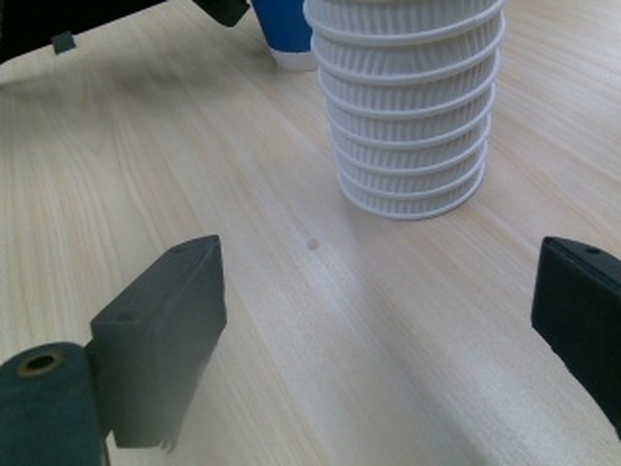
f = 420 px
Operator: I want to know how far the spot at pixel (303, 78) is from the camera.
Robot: The spot at pixel (303, 78) sits about 31.1 centimetres away.
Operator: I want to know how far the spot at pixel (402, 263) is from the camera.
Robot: The spot at pixel (402, 263) sits about 18.9 centimetres away.
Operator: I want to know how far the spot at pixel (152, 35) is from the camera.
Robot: The spot at pixel (152, 35) sits about 41.4 centimetres away.
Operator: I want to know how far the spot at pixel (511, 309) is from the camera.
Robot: The spot at pixel (511, 309) sits about 16.3 centimetres away.
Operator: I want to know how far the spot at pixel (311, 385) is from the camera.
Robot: The spot at pixel (311, 385) sits about 16.1 centimetres away.
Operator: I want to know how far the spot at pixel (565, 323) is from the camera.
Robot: The spot at pixel (565, 323) sits about 8.4 centimetres away.
